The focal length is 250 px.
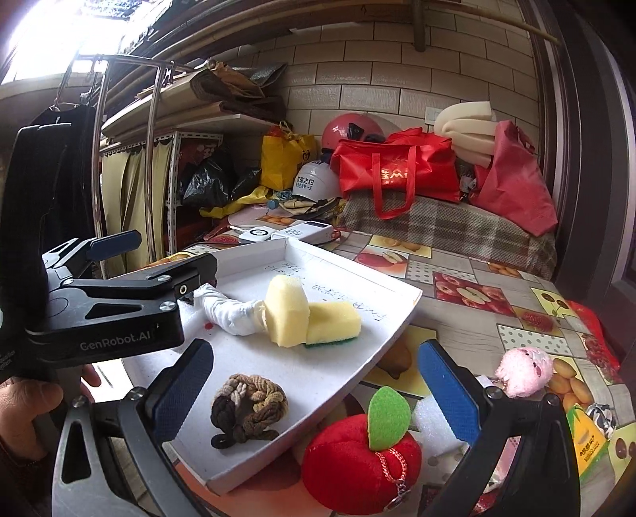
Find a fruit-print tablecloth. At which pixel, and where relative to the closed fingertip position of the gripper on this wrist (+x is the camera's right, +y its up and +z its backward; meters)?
(469, 294), offset (0.273, -0.008, -0.243)

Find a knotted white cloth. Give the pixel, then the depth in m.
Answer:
(232, 314), 0.209 m

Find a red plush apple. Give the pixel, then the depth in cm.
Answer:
[360, 457], 9.5 cm

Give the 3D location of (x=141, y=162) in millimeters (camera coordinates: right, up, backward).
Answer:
(-922, 570, -973)

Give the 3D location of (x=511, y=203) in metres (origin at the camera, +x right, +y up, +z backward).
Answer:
(0.570, 0.193, -0.523)

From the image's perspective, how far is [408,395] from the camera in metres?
0.189

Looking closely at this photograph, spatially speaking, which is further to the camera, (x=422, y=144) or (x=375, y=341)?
(x=422, y=144)

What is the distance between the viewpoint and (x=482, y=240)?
2.007 feet

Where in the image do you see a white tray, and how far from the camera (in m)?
(394, 314), 0.306 m

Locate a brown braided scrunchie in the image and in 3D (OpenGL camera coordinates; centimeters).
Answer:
(248, 402), at (-4.8, -9.5, -15.3)

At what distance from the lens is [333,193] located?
890 millimetres

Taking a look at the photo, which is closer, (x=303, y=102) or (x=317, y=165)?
(x=317, y=165)

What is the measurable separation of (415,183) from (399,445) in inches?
26.45

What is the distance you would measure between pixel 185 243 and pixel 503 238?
1296mm

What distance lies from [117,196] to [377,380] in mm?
1668

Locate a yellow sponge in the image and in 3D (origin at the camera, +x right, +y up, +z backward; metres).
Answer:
(291, 314), at (-0.019, -0.037, -0.199)

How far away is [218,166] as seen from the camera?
962mm

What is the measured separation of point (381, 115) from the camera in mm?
902

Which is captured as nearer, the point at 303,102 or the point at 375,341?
the point at 375,341

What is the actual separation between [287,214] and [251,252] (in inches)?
20.59

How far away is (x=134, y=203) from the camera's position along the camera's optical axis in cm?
106.8

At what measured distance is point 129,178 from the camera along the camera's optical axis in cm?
103.8

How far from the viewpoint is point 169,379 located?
0.235 ft
